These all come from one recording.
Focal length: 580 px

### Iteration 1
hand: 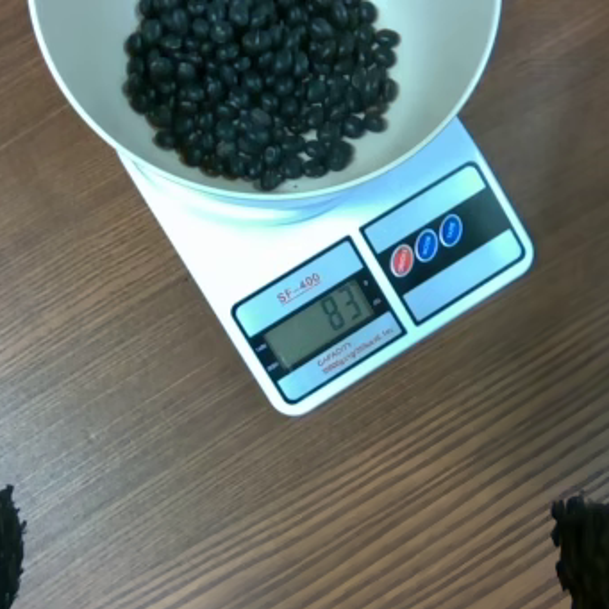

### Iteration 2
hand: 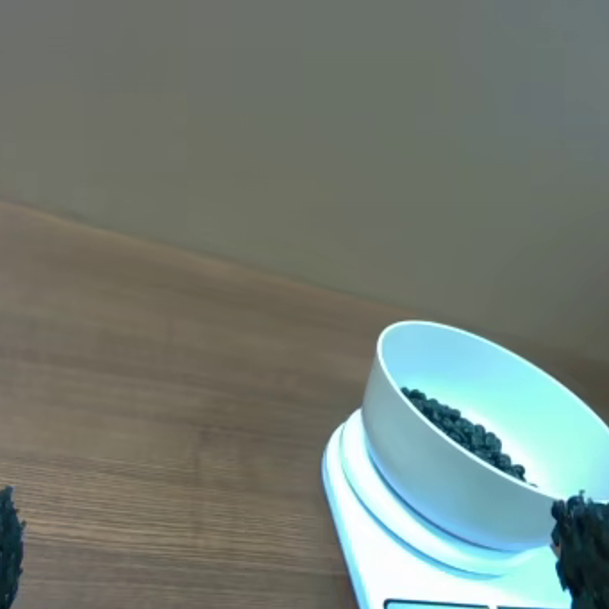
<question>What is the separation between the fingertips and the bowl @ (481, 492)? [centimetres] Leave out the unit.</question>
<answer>22</answer>
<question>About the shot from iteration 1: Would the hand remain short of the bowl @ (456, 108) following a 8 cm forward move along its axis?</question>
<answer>Yes.</answer>
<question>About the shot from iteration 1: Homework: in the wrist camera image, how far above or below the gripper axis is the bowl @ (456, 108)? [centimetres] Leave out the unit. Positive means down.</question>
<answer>-5</answer>
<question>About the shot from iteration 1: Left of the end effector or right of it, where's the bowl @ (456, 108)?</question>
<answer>right</answer>
